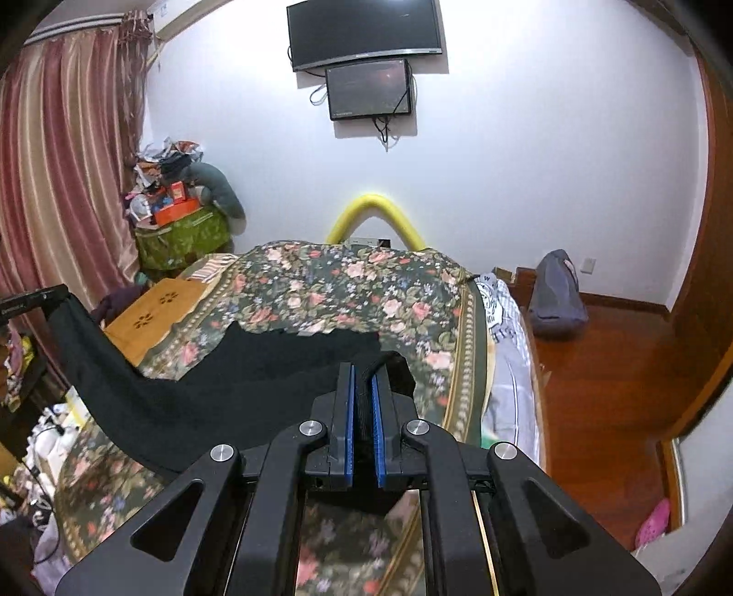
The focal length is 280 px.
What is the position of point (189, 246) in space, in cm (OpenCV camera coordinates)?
(-99.8, -34.0, 144.7)

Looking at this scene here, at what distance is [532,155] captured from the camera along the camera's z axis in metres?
1.034

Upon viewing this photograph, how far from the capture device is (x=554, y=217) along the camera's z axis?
3.819 feet

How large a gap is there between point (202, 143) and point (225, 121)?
25.2cm

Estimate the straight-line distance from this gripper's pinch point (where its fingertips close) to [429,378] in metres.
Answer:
0.330

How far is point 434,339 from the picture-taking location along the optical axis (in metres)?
0.538

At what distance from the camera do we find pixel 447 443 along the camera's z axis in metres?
0.066

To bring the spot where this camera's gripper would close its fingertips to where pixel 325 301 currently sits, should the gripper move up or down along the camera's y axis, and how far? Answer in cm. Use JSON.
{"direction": "up", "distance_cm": 4.2}

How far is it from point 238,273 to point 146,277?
4.456 feet

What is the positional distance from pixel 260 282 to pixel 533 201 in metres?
1.311

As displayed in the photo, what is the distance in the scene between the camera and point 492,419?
40.9 cm

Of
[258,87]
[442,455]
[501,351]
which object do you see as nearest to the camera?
[442,455]

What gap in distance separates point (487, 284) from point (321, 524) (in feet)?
2.125

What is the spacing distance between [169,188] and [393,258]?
153.2cm

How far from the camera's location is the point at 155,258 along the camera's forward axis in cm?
151.5

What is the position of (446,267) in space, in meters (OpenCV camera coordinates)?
(0.232, -0.097, 0.713)

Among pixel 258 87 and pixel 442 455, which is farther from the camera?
pixel 258 87

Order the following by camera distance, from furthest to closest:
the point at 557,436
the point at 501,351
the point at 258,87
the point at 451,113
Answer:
1. the point at 258,87
2. the point at 451,113
3. the point at 557,436
4. the point at 501,351

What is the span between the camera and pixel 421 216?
1410mm

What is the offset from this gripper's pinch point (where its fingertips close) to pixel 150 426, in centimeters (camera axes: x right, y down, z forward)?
(-17.2, 6.4, 4.1)

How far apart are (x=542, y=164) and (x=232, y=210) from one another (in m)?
1.794

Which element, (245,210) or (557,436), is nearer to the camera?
(557,436)

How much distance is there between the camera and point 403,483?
0.061 metres

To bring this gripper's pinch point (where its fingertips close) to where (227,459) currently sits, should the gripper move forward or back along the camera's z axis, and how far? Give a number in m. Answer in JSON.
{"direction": "back", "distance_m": 0.072}

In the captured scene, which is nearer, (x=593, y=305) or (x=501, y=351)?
(x=501, y=351)

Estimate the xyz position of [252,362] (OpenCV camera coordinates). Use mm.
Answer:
(-173, 95, 434)

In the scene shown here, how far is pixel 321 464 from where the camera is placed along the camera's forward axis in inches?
2.48
